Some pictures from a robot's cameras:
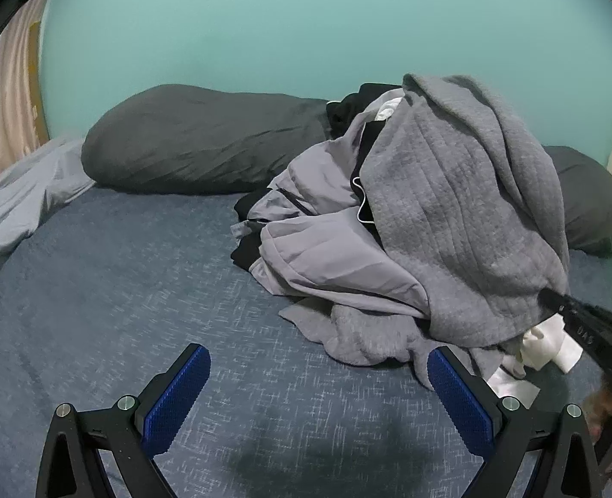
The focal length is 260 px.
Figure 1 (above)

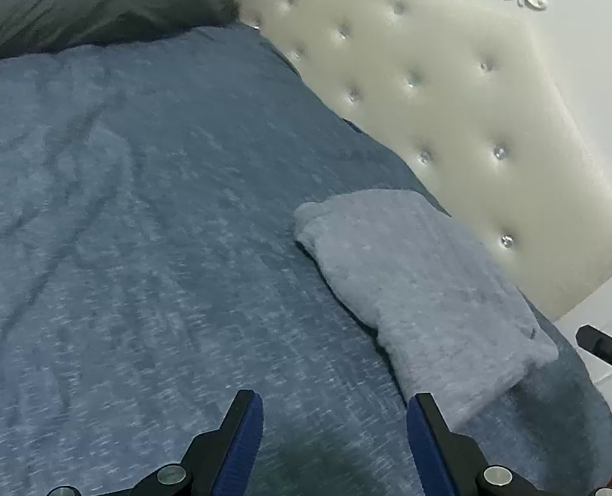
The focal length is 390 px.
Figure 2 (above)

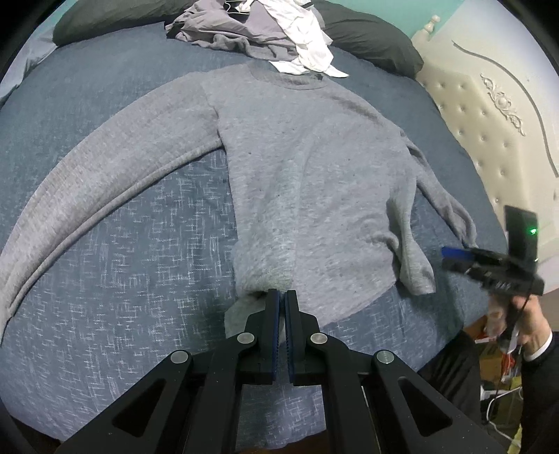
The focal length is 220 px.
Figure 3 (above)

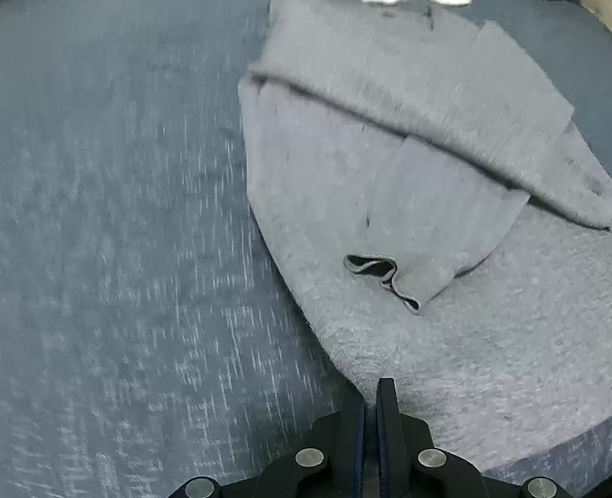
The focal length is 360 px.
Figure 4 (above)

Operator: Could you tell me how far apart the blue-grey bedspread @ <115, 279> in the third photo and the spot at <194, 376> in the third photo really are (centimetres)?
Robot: Approximately 19.3 cm.
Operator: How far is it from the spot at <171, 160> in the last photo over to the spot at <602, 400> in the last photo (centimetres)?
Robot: That's roughly 42.5 cm.
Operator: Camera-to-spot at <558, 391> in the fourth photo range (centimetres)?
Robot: Somewhere near 21.0 cm.
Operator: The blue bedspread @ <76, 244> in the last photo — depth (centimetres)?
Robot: Approximately 24.1 cm.
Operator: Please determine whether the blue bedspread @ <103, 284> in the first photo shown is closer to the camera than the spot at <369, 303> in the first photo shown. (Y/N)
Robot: N
